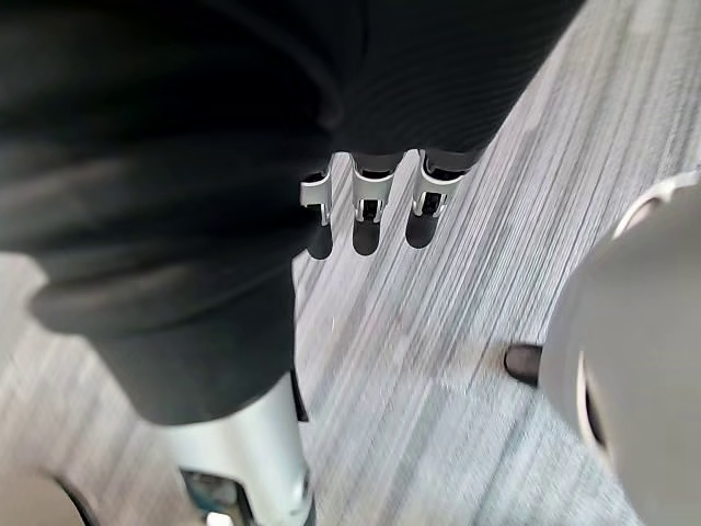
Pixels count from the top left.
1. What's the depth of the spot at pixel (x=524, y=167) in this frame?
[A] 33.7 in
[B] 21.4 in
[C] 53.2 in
B
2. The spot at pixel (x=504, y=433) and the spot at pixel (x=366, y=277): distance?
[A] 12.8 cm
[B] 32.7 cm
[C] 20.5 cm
B
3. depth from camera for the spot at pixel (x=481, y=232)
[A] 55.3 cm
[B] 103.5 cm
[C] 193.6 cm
A
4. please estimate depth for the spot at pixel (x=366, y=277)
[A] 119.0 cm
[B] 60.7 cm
B
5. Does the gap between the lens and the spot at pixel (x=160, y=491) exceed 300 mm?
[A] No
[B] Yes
B
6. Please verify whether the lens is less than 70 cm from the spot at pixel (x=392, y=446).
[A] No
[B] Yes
B
